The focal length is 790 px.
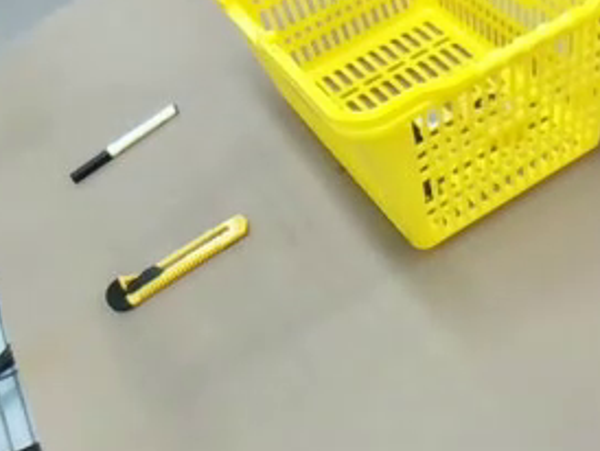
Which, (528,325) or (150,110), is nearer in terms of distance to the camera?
(528,325)

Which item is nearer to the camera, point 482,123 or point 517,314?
point 482,123

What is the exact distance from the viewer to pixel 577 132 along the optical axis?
1.990ft

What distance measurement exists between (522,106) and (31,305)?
0.491 metres

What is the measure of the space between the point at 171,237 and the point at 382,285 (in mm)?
219

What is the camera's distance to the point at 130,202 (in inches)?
31.27

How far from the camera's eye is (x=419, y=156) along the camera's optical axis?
53.0cm

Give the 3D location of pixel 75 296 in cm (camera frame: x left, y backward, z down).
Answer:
(21.4, -73.4, 6.5)

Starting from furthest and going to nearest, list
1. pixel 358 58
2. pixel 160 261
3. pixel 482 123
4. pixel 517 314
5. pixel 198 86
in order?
pixel 198 86, pixel 358 58, pixel 160 261, pixel 517 314, pixel 482 123

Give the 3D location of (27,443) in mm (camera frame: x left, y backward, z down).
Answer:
(307, -828, 236)

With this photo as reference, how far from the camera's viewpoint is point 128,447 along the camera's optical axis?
23.96 inches

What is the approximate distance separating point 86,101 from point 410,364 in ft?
1.820

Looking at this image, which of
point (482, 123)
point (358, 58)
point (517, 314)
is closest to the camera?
point (482, 123)

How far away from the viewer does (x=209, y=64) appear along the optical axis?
901 millimetres

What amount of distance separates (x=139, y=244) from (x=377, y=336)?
0.268 m

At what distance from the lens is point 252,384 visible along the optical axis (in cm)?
61.3

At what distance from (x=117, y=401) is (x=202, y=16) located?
0.530m

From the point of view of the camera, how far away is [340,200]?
0.707m

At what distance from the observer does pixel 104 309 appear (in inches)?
28.04

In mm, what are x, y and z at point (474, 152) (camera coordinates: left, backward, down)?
(-124, -560, -54)

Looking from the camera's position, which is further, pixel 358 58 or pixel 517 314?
pixel 358 58

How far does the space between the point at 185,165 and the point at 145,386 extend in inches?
9.91

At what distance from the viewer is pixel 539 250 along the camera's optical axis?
61.0 centimetres
